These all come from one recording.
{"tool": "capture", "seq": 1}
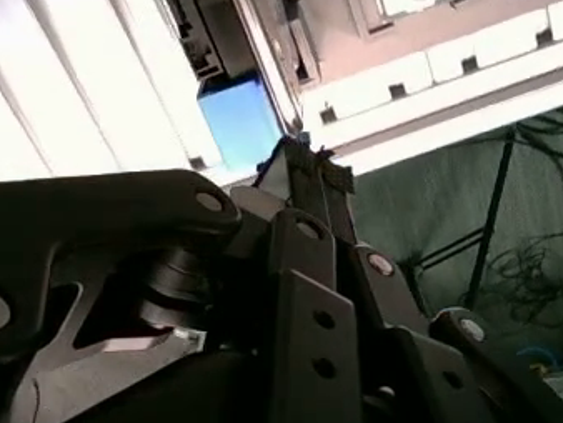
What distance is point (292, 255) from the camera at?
113 mm
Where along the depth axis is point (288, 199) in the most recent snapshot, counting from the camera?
146 mm
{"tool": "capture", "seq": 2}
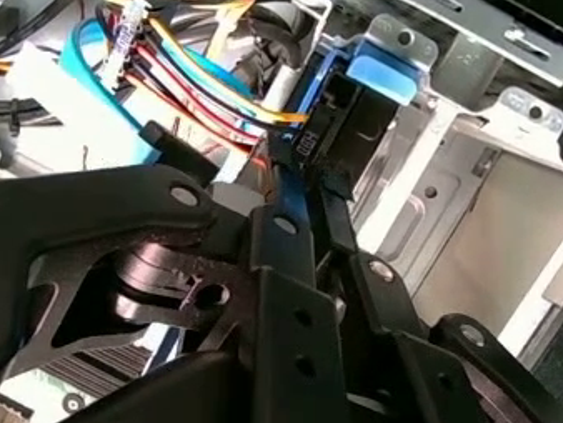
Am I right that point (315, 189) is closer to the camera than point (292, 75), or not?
yes
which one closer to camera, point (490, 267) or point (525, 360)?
point (525, 360)
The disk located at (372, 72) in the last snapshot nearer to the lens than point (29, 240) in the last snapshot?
no
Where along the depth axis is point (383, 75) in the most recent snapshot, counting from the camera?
159 mm
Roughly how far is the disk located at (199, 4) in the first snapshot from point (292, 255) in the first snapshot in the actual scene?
104 mm
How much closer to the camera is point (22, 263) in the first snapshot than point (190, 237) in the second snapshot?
28 mm
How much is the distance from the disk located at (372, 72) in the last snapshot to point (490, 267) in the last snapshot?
122 mm
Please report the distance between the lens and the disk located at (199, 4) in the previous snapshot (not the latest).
188 mm
